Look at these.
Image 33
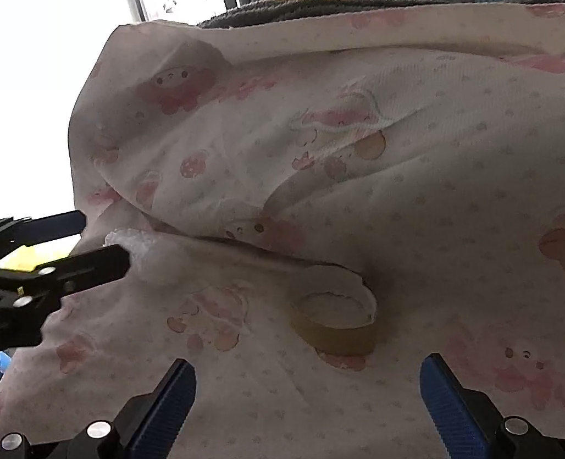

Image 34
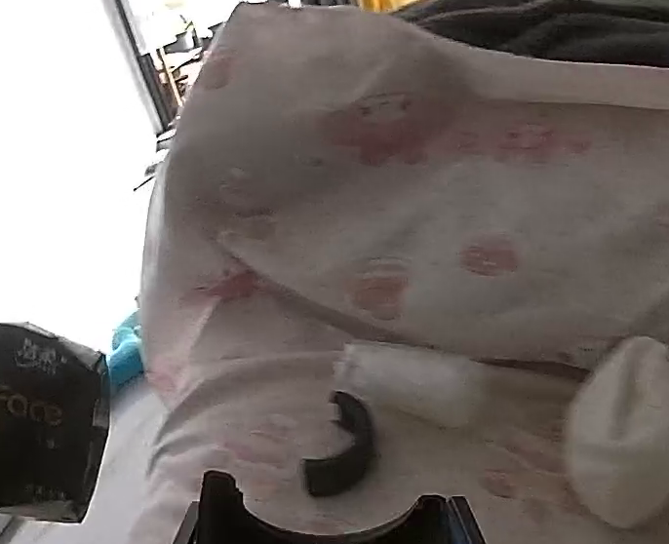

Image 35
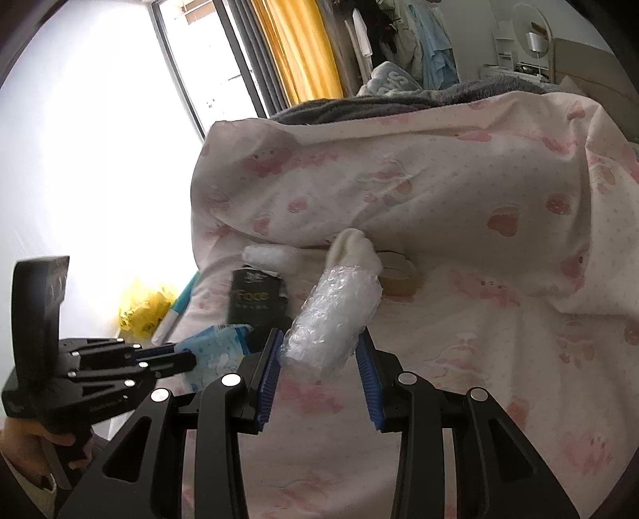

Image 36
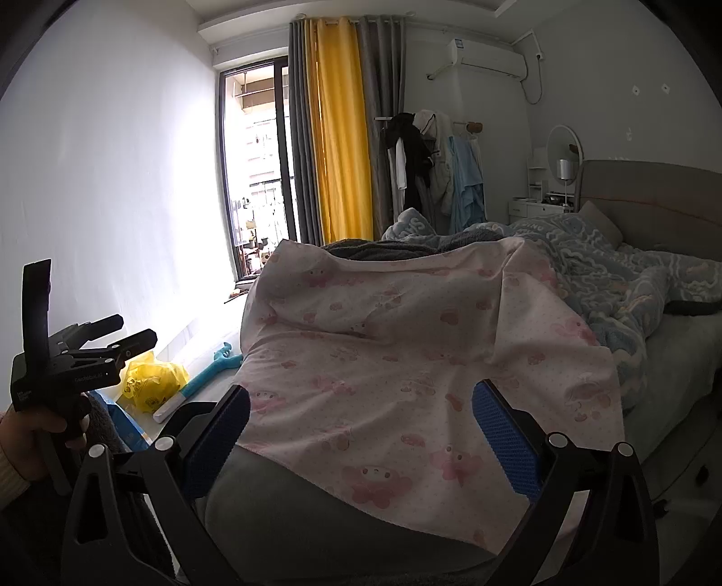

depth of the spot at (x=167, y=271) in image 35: 1296 millimetres.
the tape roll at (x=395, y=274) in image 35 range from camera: 231 millimetres.
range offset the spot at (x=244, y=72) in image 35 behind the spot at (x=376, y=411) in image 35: 1495 millimetres.
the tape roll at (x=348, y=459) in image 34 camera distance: 245 millimetres.
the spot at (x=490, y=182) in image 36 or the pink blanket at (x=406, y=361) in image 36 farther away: The spot at (x=490, y=182) in image 36.
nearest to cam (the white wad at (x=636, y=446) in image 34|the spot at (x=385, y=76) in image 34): The white wad at (x=636, y=446) in image 34.
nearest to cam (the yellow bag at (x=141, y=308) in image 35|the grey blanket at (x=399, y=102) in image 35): The grey blanket.
